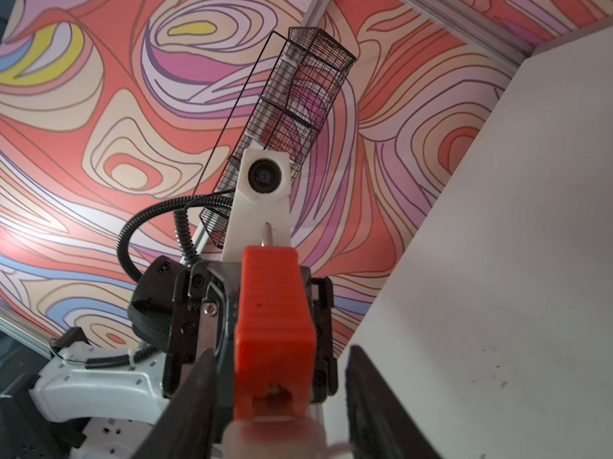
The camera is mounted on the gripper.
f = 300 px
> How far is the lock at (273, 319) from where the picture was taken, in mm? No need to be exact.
84 mm from the camera.
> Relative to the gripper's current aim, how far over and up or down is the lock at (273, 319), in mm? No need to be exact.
That's 0 mm left and 20 mm up.
